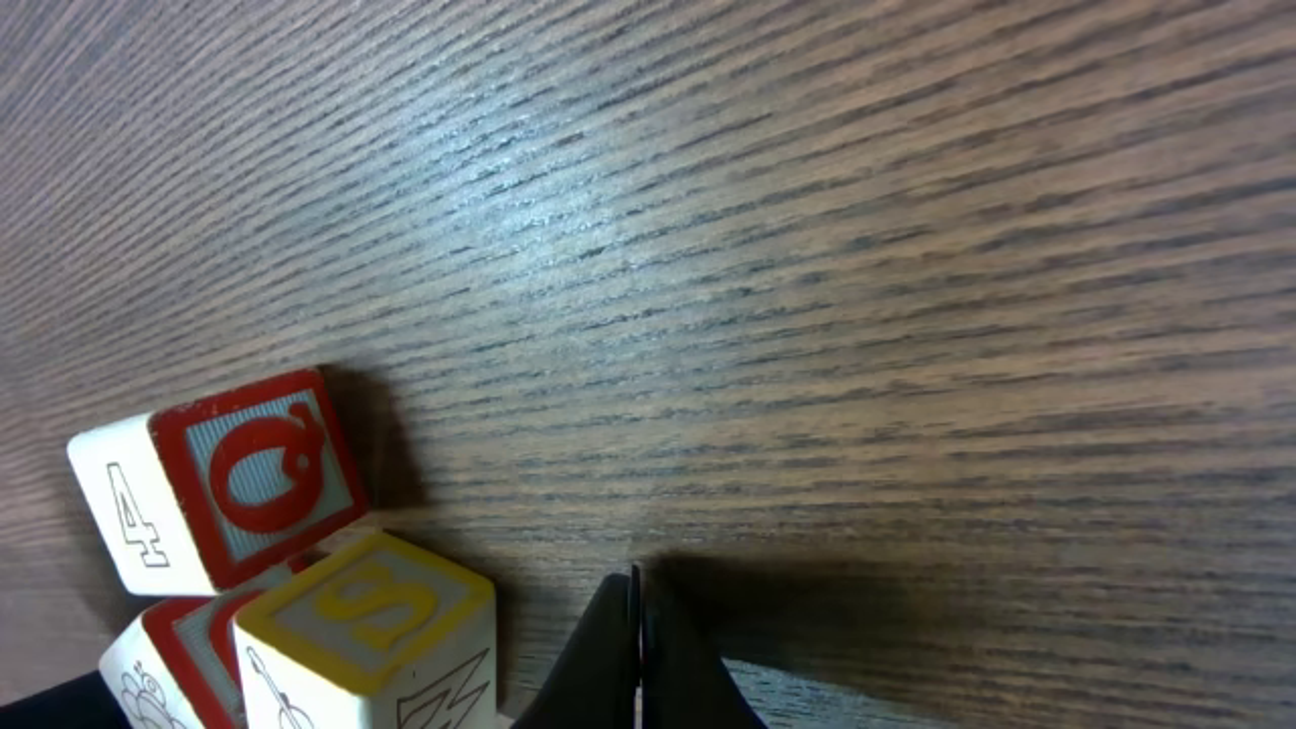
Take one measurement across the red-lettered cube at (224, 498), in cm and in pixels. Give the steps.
Real span ≈ 2.8 cm
Edge pixels: (191, 404), (252, 574)
Span in the image = √((252 − 191)² + (574 − 404)²) = 181 px
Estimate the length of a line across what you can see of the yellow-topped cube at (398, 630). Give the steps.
Real span ≈ 3.8 cm
Edge pixels: (235, 630), (495, 630)
Span in the image = 495 − 235 = 260 px
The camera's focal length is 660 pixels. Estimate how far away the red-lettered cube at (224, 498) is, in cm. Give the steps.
Distance = focal length × real span ÷ span in the image = 660 × 2.8 ÷ 181 = 10.2 cm
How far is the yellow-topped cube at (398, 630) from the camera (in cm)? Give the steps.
Distance = focal length × real span ÷ span in the image = 660 × 3.8 ÷ 260 = 9.6 cm
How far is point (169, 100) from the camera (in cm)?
12.0
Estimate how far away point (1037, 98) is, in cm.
6.0
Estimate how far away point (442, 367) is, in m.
0.10
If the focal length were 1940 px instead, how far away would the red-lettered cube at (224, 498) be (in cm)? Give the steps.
Distance = focal length × real span ÷ span in the image = 1940 × 2.8 ÷ 181 = 30.0 cm
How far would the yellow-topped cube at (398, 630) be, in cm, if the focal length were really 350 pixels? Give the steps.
Distance = focal length × real span ÷ span in the image = 350 × 3.8 ÷ 260 = 5.1 cm
